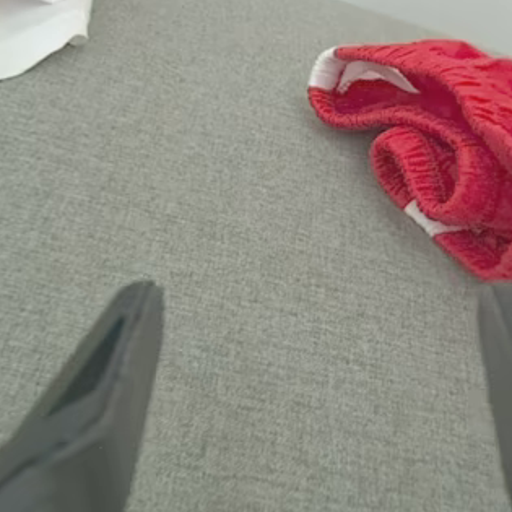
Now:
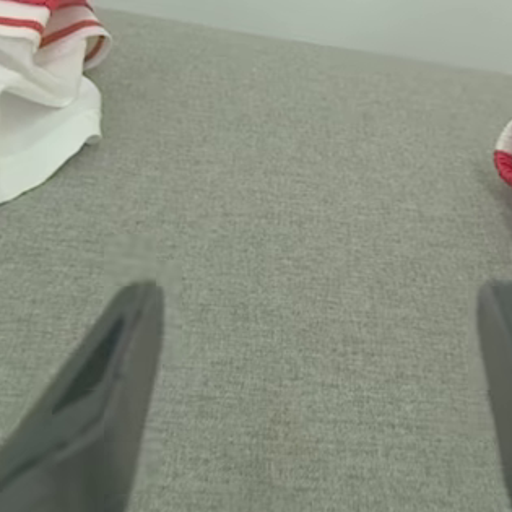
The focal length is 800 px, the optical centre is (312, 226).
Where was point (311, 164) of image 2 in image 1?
[298, 101]
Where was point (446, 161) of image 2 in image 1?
hidden
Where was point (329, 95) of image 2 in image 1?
[325, 40]
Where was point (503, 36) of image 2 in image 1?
[505, 20]
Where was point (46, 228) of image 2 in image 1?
[18, 119]
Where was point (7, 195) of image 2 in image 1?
out of view
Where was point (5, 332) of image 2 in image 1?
out of view
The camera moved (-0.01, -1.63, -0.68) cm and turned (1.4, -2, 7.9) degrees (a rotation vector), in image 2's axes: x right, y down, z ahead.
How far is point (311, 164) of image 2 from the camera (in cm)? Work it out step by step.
Match in image 1: (298, 101)
Lens distortion: small
Corrected for the turn = (298, 101) rotated by (-1.4, 2, -7.9) degrees = (310, 122)
Shift in y = 122 - 164 = -42 px
Pixels from centre = 122 - 226 = -104 px
Depth = (focal length · move down - pixels from centre · move ahead) / shift = (800 · (-1.63) - (-104) · (-0.68)) / (-42) = (-1304 - 70.72) / (-42) = -1374.72 / (-42) = 32.7 cm
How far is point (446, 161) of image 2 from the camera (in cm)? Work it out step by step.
Match in image 1: hidden, so can't triangulate
Estimated depth ≈ 35.2 cm
